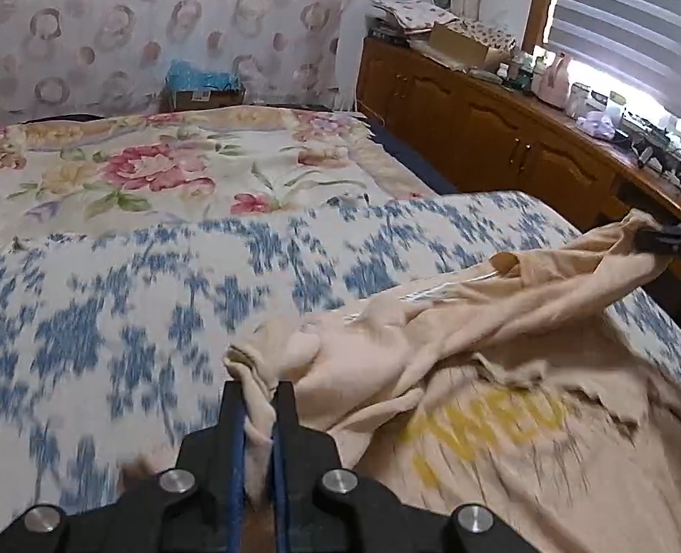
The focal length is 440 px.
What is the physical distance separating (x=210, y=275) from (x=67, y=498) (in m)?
0.19

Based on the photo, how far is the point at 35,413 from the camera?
0.19 metres

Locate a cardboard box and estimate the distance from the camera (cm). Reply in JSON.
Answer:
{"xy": [203, 97], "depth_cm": 171.1}

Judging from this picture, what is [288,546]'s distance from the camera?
0.06 metres

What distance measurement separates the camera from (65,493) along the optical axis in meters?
0.17

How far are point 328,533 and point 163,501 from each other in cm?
3.0

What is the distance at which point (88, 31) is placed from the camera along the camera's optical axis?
1.45m

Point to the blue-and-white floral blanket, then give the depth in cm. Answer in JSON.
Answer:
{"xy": [92, 320], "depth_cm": 25.8}

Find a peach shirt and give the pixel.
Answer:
[492,434]

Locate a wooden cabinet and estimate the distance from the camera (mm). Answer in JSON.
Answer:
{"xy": [492, 127], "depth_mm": 1642}

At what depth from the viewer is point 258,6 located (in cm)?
178.2

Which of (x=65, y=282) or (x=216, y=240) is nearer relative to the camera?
(x=65, y=282)

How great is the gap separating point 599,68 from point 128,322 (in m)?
2.09

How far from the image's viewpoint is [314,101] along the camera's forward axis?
2219mm

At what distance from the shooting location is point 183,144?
1.13 metres

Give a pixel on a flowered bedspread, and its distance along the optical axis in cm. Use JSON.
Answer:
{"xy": [150, 170], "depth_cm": 99.8}

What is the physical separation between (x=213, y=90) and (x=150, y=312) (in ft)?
5.66

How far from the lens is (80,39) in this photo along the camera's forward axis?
1.45 m

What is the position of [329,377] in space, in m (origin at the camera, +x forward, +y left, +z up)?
(0.155, 0.003, -0.036)

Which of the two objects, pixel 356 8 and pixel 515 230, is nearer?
pixel 515 230

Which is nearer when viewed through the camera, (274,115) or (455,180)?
(274,115)

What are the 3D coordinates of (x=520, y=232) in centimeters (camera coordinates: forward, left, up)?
(49.7, -21.9, 5.2)
